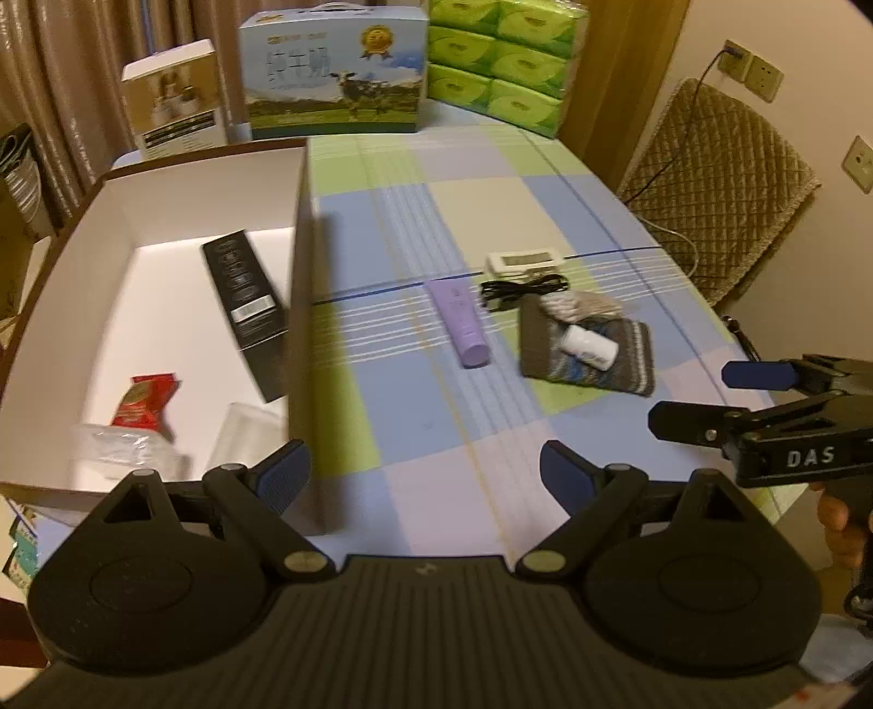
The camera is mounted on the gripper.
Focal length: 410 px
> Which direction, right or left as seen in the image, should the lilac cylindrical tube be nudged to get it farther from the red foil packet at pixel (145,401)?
right
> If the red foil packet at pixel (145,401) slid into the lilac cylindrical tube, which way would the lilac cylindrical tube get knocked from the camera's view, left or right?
right
